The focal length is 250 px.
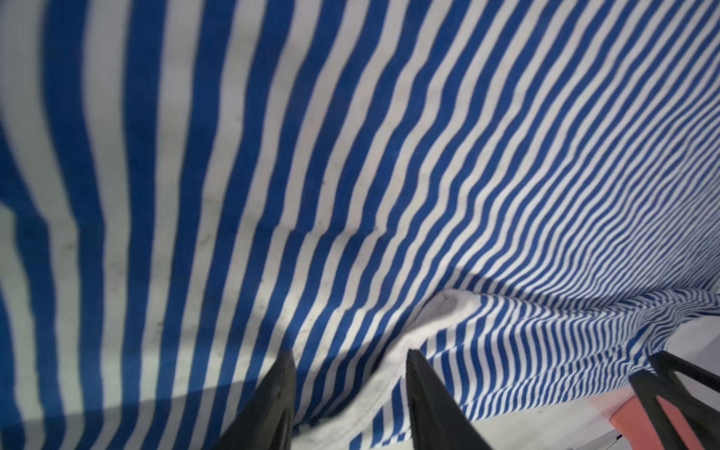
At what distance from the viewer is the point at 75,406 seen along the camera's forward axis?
0.282ft

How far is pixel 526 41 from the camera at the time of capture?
0.084 meters

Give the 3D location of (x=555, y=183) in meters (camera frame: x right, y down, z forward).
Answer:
(0.094, -0.017, 0.118)

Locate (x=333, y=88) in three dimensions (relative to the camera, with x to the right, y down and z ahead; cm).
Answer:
(-0.6, -3.6, 7.3)

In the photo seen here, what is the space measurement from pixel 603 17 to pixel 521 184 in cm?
5.8

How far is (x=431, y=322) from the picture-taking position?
0.399 ft

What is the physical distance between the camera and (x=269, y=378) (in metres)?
0.078

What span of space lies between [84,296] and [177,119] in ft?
0.190

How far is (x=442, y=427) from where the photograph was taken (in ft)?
0.201

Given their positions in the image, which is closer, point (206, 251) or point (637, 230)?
point (206, 251)

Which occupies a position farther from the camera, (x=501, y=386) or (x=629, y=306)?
(x=629, y=306)

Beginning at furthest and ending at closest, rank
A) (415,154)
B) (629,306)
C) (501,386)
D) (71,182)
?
(629,306)
(501,386)
(415,154)
(71,182)

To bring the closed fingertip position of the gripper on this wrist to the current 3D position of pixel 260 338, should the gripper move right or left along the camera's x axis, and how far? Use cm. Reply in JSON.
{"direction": "left", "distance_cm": 3.6}

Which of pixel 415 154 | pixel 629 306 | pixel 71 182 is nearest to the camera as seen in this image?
pixel 71 182

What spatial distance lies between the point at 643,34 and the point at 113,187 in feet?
0.601

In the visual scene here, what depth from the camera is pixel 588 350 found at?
7.74 inches

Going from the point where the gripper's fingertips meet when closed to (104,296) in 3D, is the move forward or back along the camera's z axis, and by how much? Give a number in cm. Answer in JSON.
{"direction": "back", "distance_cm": 1.7}

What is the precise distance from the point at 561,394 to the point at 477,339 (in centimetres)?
15.5

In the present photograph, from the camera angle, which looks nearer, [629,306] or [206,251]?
[206,251]

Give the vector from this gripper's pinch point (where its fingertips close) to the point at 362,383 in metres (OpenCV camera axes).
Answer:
(0.005, 0.024, 0.032)

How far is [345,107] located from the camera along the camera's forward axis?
0.250ft

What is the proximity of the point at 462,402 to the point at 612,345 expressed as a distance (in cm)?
17.0

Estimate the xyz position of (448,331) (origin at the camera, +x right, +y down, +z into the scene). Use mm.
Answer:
(49, 54, 132)

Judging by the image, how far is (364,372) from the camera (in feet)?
0.408

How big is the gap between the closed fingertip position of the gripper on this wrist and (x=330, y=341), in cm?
2.0

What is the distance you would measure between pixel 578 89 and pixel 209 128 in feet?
0.441

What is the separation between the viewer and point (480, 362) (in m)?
0.147
